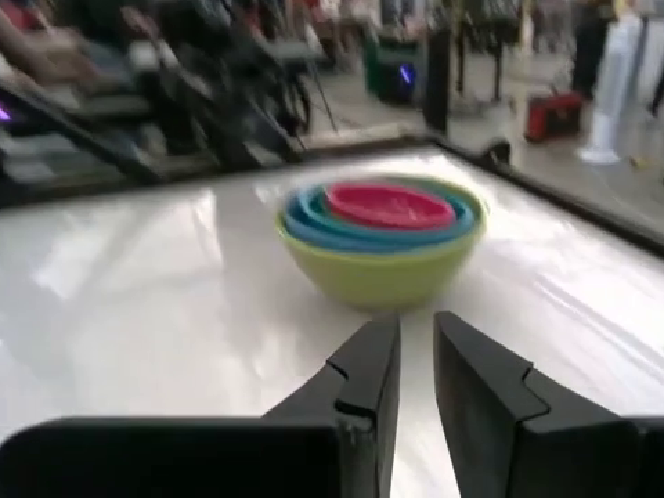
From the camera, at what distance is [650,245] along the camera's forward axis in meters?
0.460

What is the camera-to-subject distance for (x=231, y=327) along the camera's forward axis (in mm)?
415

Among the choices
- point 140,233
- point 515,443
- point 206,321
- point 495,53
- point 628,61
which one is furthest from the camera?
point 495,53

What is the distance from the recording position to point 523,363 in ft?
0.237

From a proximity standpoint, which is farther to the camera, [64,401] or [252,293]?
[252,293]

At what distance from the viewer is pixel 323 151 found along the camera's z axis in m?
0.897

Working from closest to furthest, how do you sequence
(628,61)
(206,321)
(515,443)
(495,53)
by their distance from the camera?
(515,443)
(206,321)
(628,61)
(495,53)

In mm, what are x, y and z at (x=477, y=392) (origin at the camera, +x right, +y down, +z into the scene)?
(23, 23, 69)

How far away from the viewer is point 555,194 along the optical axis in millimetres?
604

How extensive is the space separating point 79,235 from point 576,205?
67.3 cm

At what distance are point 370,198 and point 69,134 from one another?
1.672 feet

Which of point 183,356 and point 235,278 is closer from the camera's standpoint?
point 183,356

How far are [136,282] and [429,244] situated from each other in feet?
1.093

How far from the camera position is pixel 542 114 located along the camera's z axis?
3188mm

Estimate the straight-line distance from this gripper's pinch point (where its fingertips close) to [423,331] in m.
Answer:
0.285

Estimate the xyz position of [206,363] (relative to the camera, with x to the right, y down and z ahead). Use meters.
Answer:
(-0.100, 0.092, 0.371)

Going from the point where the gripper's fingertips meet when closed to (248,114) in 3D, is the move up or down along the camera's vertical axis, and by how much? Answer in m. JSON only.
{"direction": "up", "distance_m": 0.177}

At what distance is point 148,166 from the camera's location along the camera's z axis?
0.788 m

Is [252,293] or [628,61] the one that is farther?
[628,61]

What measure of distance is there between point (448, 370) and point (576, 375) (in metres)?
0.288

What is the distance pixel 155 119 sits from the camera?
3.995ft

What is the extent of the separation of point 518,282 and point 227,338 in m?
0.284

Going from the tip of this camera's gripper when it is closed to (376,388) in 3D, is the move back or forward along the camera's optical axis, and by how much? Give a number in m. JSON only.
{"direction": "back", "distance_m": 0.042}

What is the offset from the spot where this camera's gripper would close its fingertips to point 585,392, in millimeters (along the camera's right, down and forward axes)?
(159, 82, 192)

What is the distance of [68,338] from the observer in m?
0.423

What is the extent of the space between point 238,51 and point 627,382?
0.537m

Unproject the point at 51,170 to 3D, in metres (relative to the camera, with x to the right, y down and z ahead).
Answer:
(-0.480, -0.134, 0.814)
